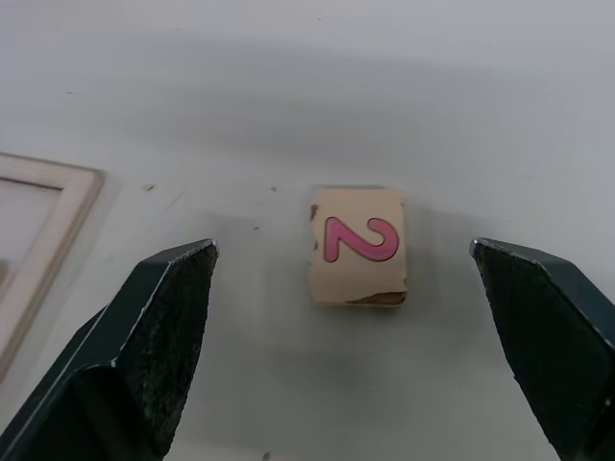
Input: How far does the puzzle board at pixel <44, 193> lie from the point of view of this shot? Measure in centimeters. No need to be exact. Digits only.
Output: 12
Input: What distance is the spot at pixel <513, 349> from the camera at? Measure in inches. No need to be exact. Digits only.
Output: 3
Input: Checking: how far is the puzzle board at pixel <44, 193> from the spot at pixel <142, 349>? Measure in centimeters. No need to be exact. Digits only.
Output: 9
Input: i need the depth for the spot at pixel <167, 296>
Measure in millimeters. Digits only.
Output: 69
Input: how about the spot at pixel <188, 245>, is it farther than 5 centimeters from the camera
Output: yep
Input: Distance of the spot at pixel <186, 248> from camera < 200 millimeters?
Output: yep
